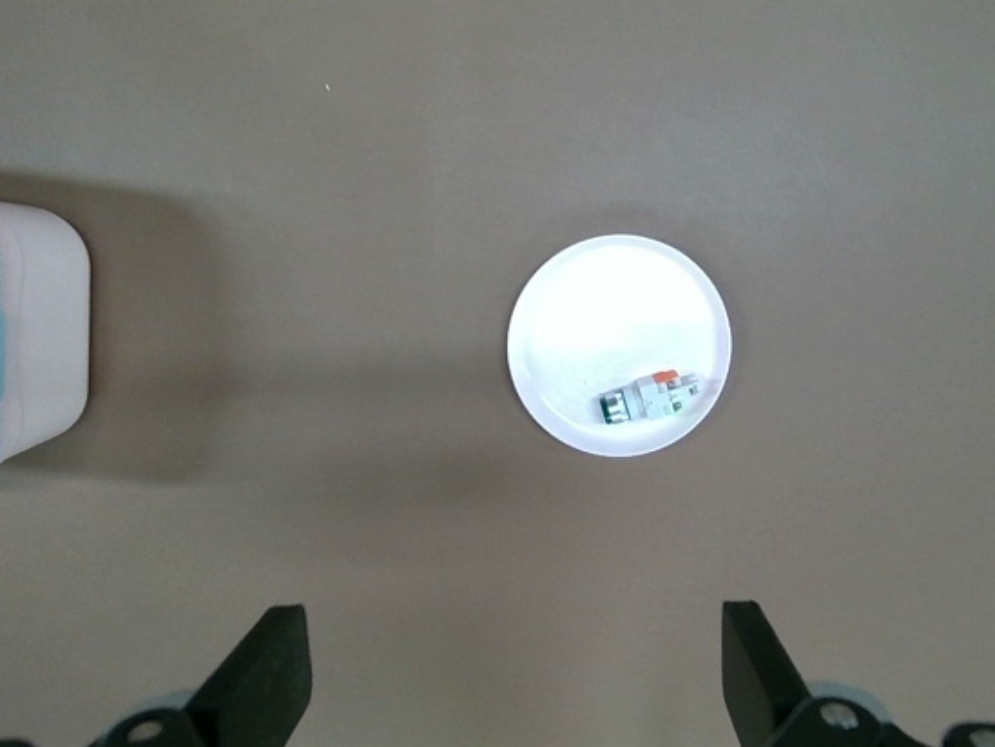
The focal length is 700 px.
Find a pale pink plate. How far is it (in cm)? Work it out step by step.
Location: (595, 301)
Edge pixels: (540, 426), (699, 267)
Apparent size = √((699 - 540)² + (426 - 267)²) = 225 px
Real size ≈ 18.7 cm
Depth = focal length · real size / apparent size = 700 · 18.7 / 225 = 58.2 cm
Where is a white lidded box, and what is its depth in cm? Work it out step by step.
Location: (24, 339)
Edge pixels: (35, 209), (35, 445)
Apparent size = 445 - 209 = 236 px
Real size ≈ 18.3 cm
Depth = focal length · real size / apparent size = 700 · 18.3 / 236 = 54.3 cm
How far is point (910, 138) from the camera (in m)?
0.57
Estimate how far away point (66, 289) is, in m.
0.55
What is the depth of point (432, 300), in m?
0.59
